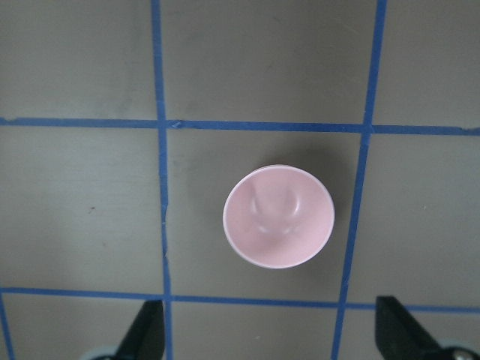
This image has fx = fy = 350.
**Question:** The bowl seen at (279,211): how wide?
**Answer:** The width of the bowl seen at (279,211) is 11.9 cm.

**Question:** Please tell me the depth of the bowl seen at (279,211) as seen from the camera.
**Answer:** The bowl seen at (279,211) sits 42.7 cm from the camera.

